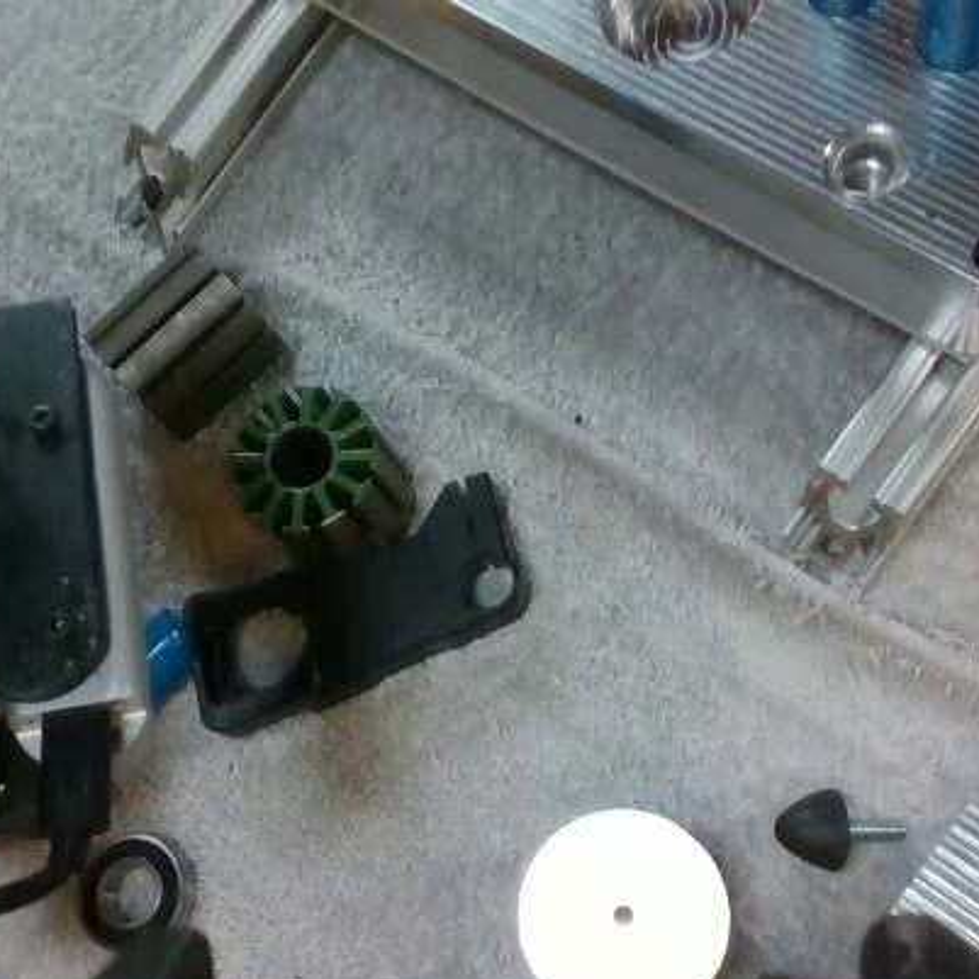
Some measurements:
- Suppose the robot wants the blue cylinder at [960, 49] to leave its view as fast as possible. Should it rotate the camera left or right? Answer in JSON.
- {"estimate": "left"}
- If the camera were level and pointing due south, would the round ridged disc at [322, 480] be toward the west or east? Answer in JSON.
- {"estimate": "east"}
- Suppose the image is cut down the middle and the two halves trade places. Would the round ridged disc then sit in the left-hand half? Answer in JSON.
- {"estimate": "no"}
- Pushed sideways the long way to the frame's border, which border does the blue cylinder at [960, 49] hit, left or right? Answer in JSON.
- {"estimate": "left"}
